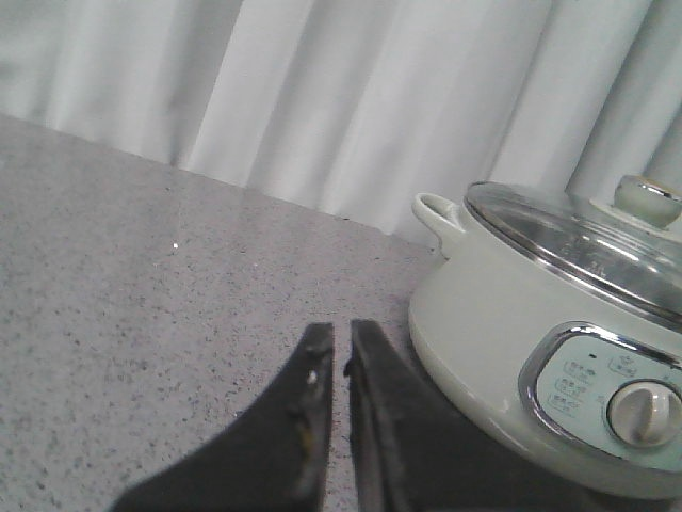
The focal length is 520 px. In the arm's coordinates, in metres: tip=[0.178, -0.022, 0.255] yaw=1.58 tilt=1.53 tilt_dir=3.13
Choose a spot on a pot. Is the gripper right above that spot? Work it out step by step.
Pot: at (546, 315)
Going straight down, the gripper lands: below the image
Error right in the image ≈ 0.152 m
Error up in the image ≈ 0.179 m
Image right, in the arm's axes = (cos(yaw), sin(yaw)) = (cos(1.58), sin(1.58)) = (-0.009, 1.000)
Image up, in the arm's axes = (-sin(yaw), cos(yaw)) = (-1.000, -0.009)
Move = error right * image right + error up * image up = 0.152 * (-0.009, 1.000) + 0.179 * (-1.000, -0.009) = (-0.180, 0.150) m
Goal = tip + move = (0.178, -0.022) + (-0.180, 0.150) = (-0.002, 0.128) m
Distance to move = sqrt((-0.180)^2 + 0.150^2) = 0.234 m
Lined up (within 0.02 m)? 0.234 >= 0.02, so no
